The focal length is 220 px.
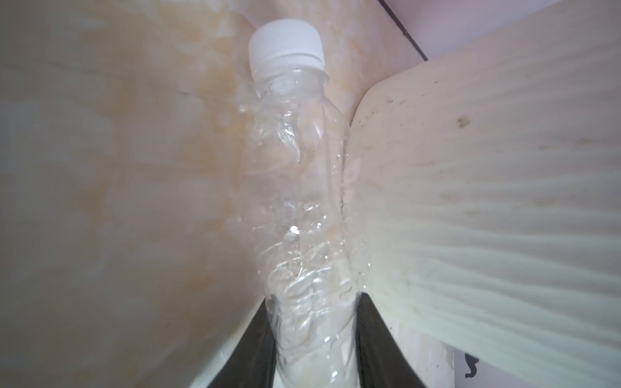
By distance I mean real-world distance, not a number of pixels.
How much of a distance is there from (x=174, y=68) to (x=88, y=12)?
0.02m

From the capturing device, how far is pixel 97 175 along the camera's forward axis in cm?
6.4

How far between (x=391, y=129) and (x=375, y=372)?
0.11 metres

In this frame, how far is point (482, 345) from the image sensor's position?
4.06 inches

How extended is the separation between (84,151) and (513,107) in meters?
0.15

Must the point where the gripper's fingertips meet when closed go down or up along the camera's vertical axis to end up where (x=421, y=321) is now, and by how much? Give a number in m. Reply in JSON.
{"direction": "down", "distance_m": 0.022}

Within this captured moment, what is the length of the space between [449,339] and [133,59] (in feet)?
0.59

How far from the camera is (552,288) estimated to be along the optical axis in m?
0.08

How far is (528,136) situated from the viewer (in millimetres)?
85

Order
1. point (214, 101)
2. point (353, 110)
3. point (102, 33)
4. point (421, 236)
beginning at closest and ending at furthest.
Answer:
1. point (102, 33)
2. point (214, 101)
3. point (421, 236)
4. point (353, 110)

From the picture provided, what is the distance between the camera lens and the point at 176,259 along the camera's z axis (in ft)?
0.26

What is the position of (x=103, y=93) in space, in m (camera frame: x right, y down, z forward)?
(-0.063, -0.025, 0.065)

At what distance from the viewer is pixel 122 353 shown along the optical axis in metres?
0.07

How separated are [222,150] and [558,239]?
0.13 m

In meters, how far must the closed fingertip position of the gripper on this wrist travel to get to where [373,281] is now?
0.06

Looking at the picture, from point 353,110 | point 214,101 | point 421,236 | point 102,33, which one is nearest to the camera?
point 102,33

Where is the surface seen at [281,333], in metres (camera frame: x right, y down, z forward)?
(-0.011, 0.048, 0.074)

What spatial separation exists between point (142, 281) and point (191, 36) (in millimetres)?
84

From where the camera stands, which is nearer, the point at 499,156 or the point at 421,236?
the point at 499,156

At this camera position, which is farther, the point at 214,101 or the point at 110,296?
the point at 214,101

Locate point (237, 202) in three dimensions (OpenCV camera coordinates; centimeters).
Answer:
(-3.4, 0.7, 9.7)

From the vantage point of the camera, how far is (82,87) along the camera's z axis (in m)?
0.06

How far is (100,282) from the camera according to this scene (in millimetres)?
64

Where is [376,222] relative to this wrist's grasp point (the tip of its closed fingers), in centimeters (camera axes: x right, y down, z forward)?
(3.7, -3.0, 3.3)

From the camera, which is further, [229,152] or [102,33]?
[229,152]

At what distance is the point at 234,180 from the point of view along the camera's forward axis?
0.313 feet

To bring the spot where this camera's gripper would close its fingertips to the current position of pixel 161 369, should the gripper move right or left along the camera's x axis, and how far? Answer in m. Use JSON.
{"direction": "left", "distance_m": 0.052}
